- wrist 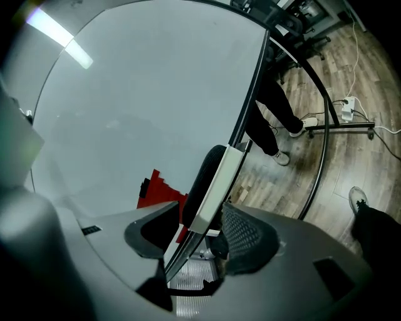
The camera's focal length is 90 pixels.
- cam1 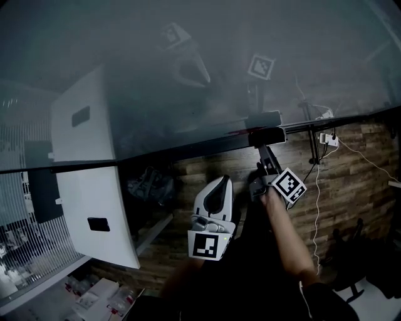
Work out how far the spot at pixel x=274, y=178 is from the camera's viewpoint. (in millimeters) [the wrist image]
736 mm
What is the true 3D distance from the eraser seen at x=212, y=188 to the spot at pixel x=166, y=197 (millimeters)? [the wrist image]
80 mm
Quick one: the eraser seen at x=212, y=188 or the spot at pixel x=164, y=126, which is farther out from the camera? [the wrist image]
the spot at pixel x=164, y=126
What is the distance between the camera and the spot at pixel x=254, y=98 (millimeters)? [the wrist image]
127 mm
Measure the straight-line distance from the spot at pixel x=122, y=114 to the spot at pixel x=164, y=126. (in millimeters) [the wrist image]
68 mm
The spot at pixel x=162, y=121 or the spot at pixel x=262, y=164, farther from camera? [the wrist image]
the spot at pixel x=262, y=164
